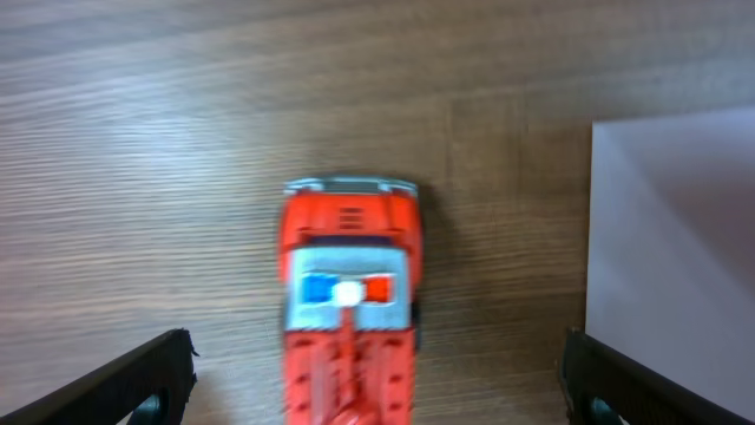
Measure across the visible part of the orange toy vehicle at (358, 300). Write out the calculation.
True size: about 4.3 cm
Edges: (287, 300), (414, 300)
Size in the image = 414 - 287 = 127 px
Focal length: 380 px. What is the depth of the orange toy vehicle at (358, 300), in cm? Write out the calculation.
Distance from the camera = focal length * true size / size in the image = 380 * 4.3 / 127 = 12.9 cm
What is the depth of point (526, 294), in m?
0.20
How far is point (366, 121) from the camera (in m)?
0.18
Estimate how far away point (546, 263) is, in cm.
19.9
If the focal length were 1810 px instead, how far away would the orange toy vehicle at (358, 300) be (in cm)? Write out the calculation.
Distance from the camera = focal length * true size / size in the image = 1810 * 4.3 / 127 = 61.3 cm
